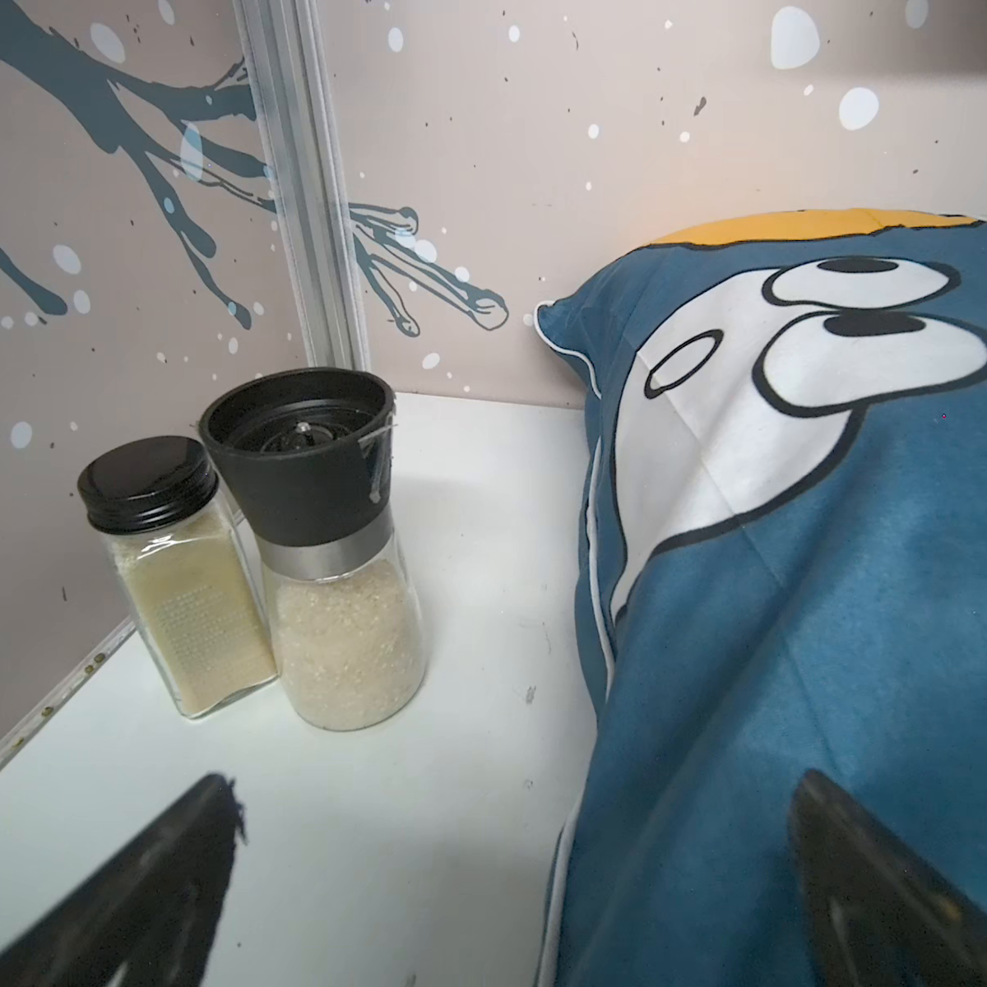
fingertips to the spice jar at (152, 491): 0.16 m.
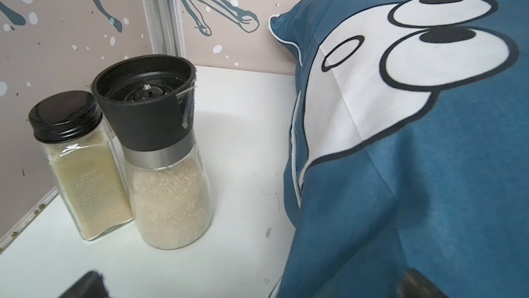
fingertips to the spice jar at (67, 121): 0.15 m.
